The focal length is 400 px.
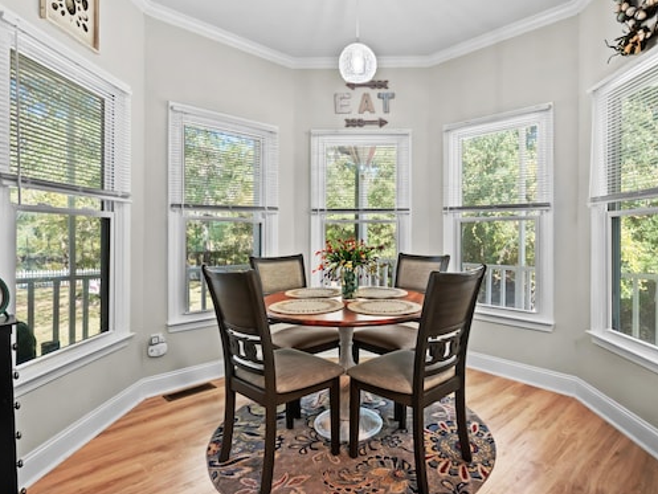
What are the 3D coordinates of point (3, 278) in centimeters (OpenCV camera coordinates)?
(-143, 14, 193)

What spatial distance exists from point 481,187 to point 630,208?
115 centimetres

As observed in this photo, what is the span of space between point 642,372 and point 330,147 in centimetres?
280

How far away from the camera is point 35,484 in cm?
203

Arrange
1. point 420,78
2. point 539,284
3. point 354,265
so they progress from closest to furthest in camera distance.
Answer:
1. point 354,265
2. point 539,284
3. point 420,78

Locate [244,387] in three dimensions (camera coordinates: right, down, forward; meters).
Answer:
(-0.40, 0.67, 2.00)

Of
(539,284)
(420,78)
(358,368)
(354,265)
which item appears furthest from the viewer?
(420,78)

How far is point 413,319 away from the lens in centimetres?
193

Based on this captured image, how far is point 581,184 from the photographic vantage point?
8.46 feet

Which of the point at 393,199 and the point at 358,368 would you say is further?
the point at 393,199

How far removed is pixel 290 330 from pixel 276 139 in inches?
65.8

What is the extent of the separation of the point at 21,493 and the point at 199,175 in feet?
6.85

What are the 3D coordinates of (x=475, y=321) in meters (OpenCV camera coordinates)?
(1.24, 0.62, 3.28)

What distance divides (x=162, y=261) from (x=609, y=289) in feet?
9.93

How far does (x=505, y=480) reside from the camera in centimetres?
185

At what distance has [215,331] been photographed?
3322 millimetres

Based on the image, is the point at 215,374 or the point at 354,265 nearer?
the point at 354,265

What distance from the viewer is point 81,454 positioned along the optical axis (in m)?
2.24

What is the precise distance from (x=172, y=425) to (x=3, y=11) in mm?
2234

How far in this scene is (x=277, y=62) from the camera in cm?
352

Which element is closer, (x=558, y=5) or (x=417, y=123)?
(x=558, y=5)

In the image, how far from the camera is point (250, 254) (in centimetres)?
346

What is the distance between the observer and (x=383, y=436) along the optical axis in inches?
89.6
